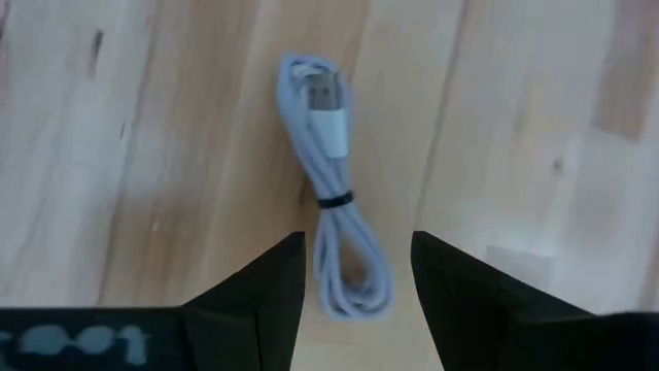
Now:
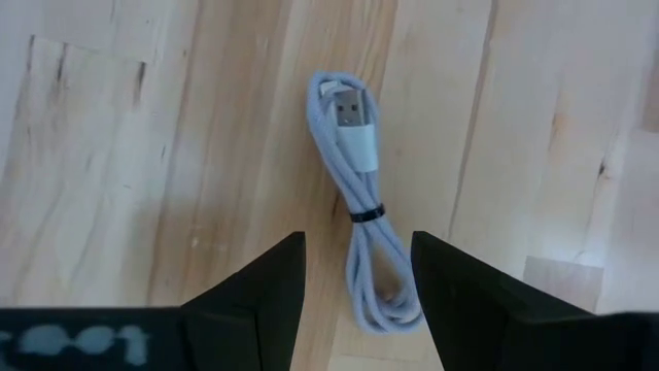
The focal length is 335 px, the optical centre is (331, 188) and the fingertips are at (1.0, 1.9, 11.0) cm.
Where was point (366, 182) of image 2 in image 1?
[335, 168]
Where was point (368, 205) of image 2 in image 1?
[336, 191]
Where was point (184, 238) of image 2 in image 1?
[144, 222]
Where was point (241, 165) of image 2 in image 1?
[207, 147]
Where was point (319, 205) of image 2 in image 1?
[286, 191]
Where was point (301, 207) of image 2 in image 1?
[268, 193]
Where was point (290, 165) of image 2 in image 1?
[258, 148]
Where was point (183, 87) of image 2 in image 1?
[145, 59]
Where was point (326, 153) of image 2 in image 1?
[296, 136]
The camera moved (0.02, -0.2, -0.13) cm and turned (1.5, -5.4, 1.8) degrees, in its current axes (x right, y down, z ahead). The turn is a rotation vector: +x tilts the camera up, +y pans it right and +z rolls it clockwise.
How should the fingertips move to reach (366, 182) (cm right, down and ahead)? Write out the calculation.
Same point in image 1: (335, 168)
Lens distortion: small
Without the rotation = (335, 168) rotated by (-1.5, 5.4, -1.8) degrees = (366, 176)
Shift in y = 176 - 182 = -6 px, too small to triangulate
Depth by eye ~ 12.8 cm
Right of the camera = (x - centre x) * depth / focal length = (366 - 331) * 12.8 / 335 = 1.3 cm
Down from the camera = (y - centre y) * depth / focal length = (182 - 188) * 12.8 / 335 = -0.2 cm
Offset = (right, down, depth) - fingertips = (1.3, -0.2, 12.8) - (1.0, 1.9, 11.0) = (0.3, -2.1, 1.8) cm
Would the fingertips close on that exact spot? no
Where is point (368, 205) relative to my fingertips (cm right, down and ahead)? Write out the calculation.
Same point in image 1: (336, 191)
Lens distortion: small
Without the rotation = (336, 191) rotated by (-1.5, 5.4, -1.8) degrees = (368, 199)
Shift in y = 199 - 205 = -6 px, too small to triangulate
Depth by eye ~ 12.5 cm
Right of the camera = (x - centre x) * depth / focal length = (368 - 331) * 12.5 / 335 = 1.4 cm
Down from the camera = (y - centre y) * depth / focal length = (205 - 188) * 12.5 / 335 = 0.6 cm
Offset = (right, down, depth) - fingertips = (1.4, 0.6, 12.5) - (1.0, 1.9, 11.0) = (0.4, -1.3, 1.5) cm
Would the fingertips close on that exact spot? no
